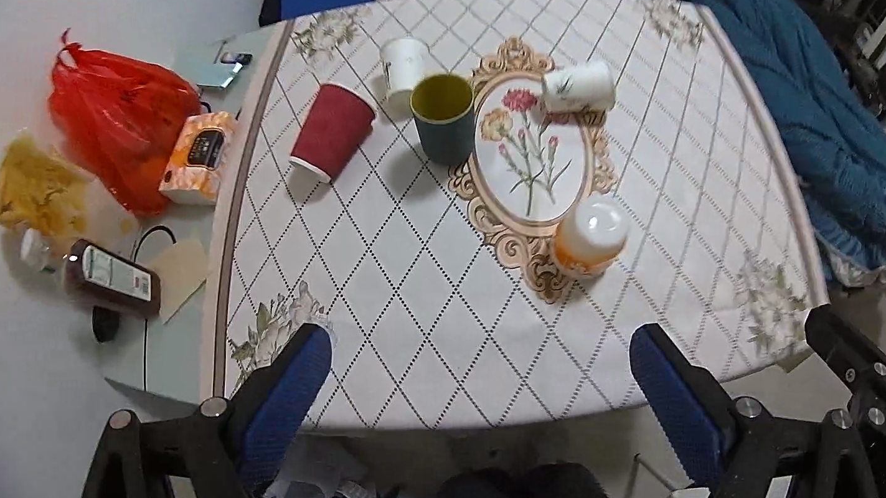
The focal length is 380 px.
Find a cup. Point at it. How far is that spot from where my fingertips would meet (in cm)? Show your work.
Where the fingertips would meet: pixel (481, 305), depth: about 13.1 cm
Cup: pixel (443, 101), depth: about 42.0 cm
Ahead = object depth - fingertip depth = 42.0 - 13.1 = 28.9 cm
Right of the fingertips: about -4.5 cm
Down from the fingertips: about -15.6 cm
Total distance = sqrt(ahead^2 + right^2 + down^2) = sqrt(28.9^2 + (-4.5)^2 + (-15.6)^2) = 33.1 cm
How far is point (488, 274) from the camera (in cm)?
42.4
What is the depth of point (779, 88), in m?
1.099
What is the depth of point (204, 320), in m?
0.373
